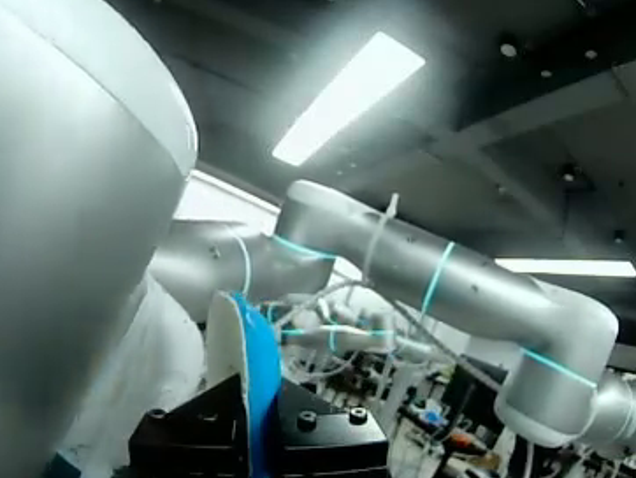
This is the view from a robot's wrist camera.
Q: What distance separates the spot at pixel column 443, row 139 from the camera (m)?
A: 2.66 m
Q: What distance separates the spot at pixel column 241, row 127 from the camera (m)?
A: 3.90 m
Q: What distance separates the spot at pixel column 524, row 412 from the camera (m)?
A: 0.35 m
